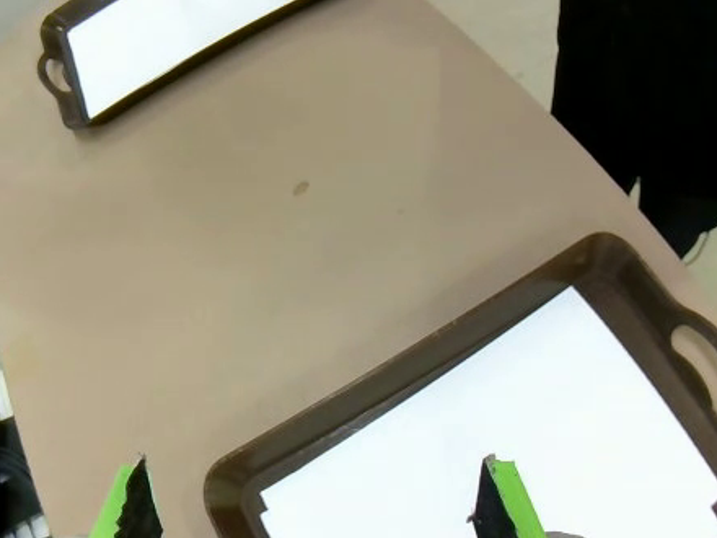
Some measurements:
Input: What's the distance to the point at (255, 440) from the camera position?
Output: 423mm
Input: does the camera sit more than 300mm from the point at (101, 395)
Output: yes
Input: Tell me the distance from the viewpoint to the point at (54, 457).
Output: 475mm
